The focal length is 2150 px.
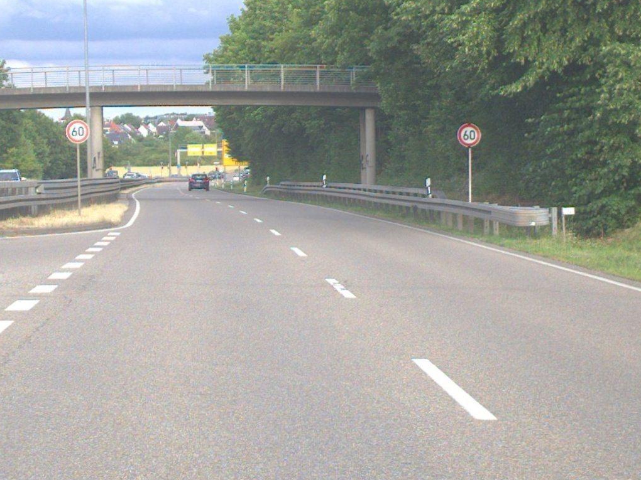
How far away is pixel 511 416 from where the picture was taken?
1319 centimetres

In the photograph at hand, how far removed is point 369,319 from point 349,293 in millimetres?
4166

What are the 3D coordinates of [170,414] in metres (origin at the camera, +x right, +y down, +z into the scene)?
(-0.91, 1.05, 13.03)

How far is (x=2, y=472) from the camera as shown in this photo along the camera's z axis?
10.5 meters

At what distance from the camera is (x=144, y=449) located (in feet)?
37.7

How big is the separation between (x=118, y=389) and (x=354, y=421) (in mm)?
2209

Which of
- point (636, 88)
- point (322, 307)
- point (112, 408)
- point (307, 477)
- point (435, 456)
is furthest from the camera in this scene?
point (636, 88)

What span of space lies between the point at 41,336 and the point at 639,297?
28.5 ft

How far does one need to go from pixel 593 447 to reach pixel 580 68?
36.5 metres

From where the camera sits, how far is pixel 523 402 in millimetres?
14094

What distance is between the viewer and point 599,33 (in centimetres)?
4712

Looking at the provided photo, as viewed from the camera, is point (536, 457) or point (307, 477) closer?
point (307, 477)

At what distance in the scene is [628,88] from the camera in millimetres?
46268

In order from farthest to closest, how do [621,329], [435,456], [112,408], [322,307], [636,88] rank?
[636,88] → [322,307] → [621,329] → [112,408] → [435,456]

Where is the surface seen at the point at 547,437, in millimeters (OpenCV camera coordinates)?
(1277, 1105, 12265)

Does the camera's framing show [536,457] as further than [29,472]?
Yes

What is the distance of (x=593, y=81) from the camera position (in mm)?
48479

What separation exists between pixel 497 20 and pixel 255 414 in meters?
34.7

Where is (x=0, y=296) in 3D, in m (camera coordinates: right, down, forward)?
(-3.68, 0.65, 24.69)

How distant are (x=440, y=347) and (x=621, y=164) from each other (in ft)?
102

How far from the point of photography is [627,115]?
47.1 meters

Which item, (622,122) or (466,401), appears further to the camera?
(622,122)

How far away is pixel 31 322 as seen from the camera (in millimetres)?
20633
